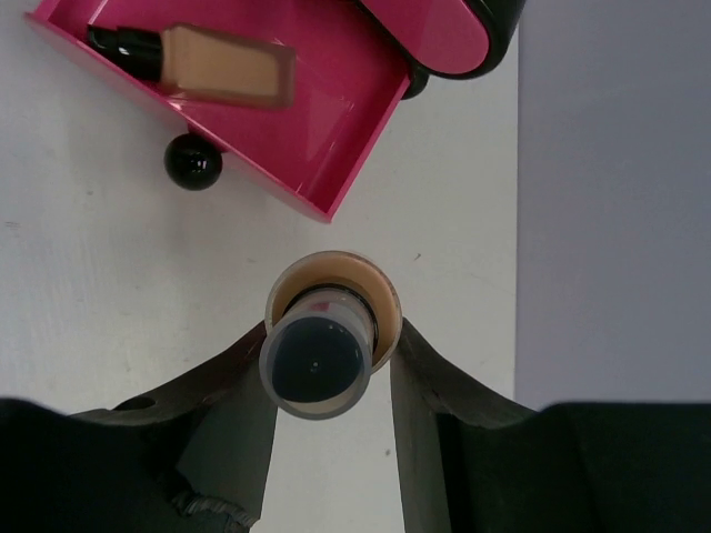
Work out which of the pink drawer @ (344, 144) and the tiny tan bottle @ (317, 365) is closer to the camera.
tiny tan bottle
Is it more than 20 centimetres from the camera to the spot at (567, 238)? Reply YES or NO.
YES.
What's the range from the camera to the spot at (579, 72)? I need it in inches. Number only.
17.9
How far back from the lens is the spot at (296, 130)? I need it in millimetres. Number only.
274
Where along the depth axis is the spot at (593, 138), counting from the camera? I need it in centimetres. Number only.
45.3
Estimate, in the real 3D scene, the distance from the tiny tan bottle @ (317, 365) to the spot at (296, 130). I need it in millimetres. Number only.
223
